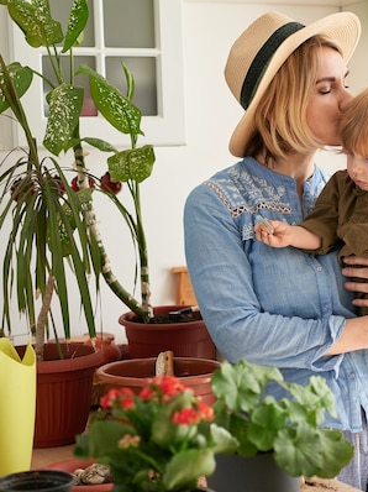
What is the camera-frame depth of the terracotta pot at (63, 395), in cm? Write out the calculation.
Opposite edges: (70, 341), (65, 445)
Actual size parallel to the image plane ≈ 19.3 cm
Size in pixels = √((70 - 65)² + (445 - 341)²) = 104 px
Focal length ≈ 1040 px
Distance = focal length · actual size / size in pixels = 1040 · 19.3 / 104 = 193.0 cm
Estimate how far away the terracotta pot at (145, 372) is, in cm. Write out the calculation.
Opposite edges: (95, 376), (211, 382)
Actual size parallel to the image plane ≈ 21.1 cm
Size in pixels = √((211 - 95)² + (382 - 376)²) = 116 px
Distance = focal length · actual size / size in pixels = 1040 · 21.1 / 116 = 189.2 cm
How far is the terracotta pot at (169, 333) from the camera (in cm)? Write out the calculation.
Opposite edges: (125, 332), (209, 333)
Actual size parallel to the image plane ≈ 17.7 cm
Size in pixels = √((209 - 125)² + (333 - 332)²) = 84 px
Distance = focal length · actual size / size in pixels = 1040 · 17.7 / 84 = 219.1 cm
